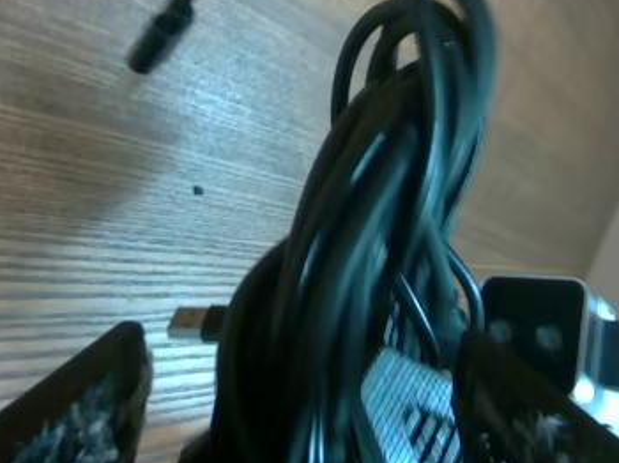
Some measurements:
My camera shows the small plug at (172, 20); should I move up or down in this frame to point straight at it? up
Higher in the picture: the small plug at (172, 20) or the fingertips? the small plug at (172, 20)
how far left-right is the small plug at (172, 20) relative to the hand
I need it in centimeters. 5.1 centimeters left
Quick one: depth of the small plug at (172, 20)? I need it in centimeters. 21.6 centimeters
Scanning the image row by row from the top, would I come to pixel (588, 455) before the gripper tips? no
